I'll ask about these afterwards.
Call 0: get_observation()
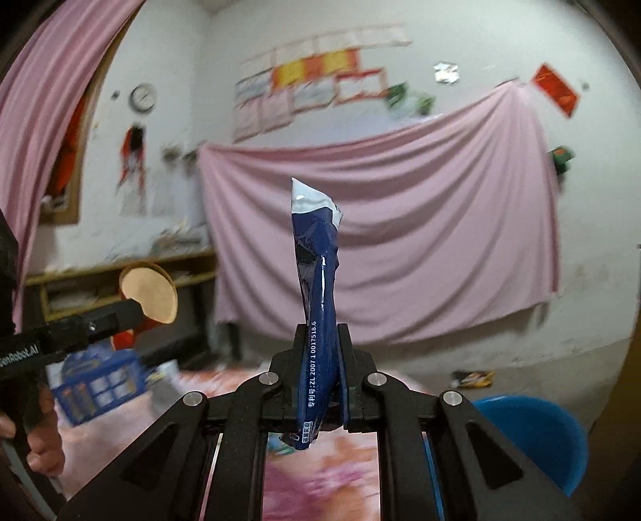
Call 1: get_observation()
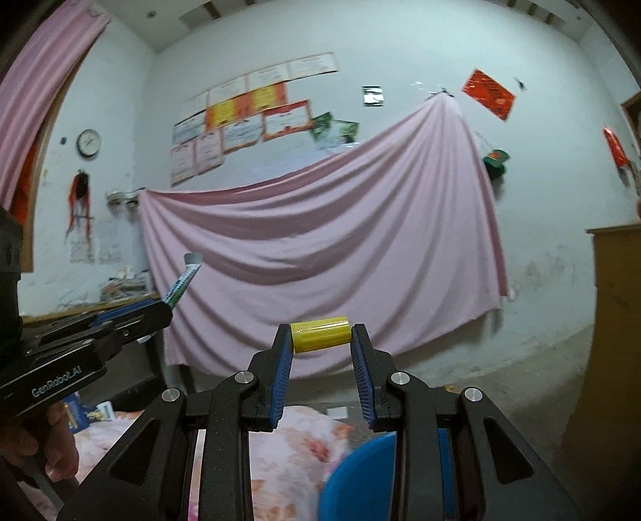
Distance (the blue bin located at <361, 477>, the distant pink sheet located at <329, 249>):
90.0 cm.
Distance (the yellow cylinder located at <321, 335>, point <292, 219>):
102.4 cm.
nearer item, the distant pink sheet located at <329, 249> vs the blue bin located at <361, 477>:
The blue bin.
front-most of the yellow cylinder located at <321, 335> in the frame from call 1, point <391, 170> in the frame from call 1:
The yellow cylinder located at <321, 335> in the frame from call 1.
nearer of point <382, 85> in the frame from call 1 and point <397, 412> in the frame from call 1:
Point <397, 412> in the frame from call 1.
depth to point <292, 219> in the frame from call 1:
109.5 cm.
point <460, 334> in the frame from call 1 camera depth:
102.7 cm.
